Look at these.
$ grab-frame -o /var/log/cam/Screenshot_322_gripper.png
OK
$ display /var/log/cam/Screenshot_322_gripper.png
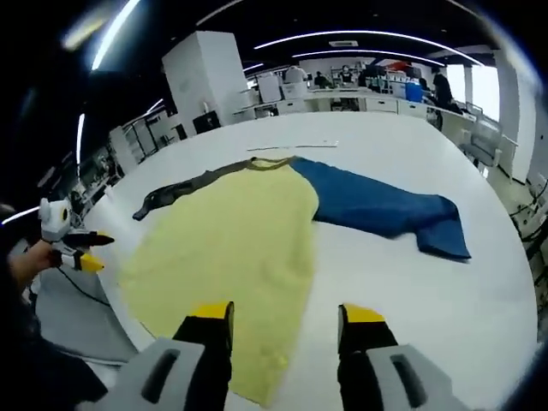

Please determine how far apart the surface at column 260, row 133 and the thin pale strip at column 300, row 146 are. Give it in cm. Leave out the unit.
30.4
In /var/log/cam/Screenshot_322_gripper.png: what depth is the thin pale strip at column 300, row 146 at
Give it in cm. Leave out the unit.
48.3
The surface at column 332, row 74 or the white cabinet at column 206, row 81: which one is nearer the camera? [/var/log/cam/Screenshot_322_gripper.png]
white cabinet at column 206, row 81
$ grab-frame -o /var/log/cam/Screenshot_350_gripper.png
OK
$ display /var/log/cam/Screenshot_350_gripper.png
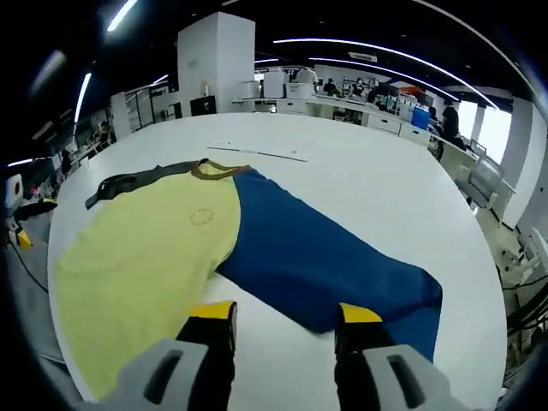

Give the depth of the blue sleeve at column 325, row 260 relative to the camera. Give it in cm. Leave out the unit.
17.5
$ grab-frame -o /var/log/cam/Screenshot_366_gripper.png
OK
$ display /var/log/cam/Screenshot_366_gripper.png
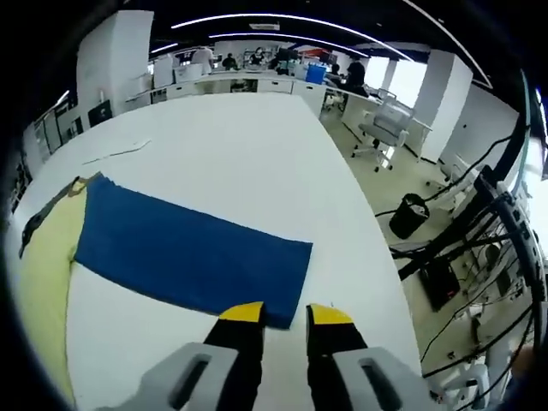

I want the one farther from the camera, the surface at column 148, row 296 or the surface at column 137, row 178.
surface at column 137, row 178
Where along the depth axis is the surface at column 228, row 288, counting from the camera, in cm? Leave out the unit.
15.3
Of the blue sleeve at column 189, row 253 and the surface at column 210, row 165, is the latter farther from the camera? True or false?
True
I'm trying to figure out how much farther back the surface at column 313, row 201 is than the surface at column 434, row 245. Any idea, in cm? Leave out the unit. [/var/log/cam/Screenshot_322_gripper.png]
10.9
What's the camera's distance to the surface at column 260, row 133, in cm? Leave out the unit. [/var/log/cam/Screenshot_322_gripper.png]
70.0
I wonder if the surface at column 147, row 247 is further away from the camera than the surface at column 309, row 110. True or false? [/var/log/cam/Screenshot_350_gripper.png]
False
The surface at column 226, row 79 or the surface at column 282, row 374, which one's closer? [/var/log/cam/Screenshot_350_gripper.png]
surface at column 282, row 374
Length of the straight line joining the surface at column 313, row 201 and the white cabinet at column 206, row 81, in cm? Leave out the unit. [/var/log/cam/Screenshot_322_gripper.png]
302.2
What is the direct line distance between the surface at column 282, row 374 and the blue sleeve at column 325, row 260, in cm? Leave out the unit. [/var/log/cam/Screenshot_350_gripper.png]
11.6
